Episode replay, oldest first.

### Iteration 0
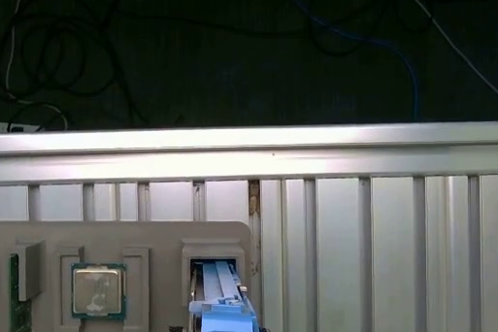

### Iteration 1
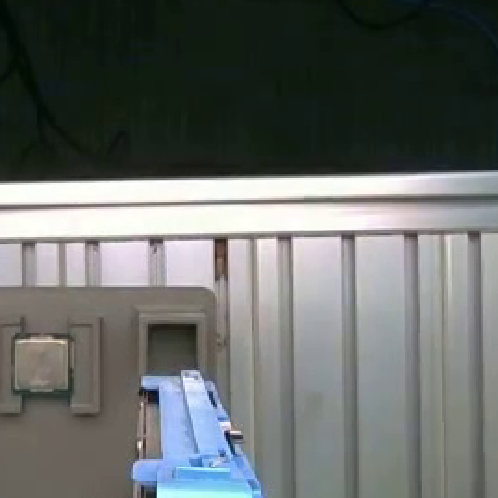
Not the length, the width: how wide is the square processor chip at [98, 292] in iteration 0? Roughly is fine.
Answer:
4 centimeters
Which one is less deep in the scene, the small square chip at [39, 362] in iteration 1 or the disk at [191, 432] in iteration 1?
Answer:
the disk
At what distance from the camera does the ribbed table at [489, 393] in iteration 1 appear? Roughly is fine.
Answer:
45 centimeters
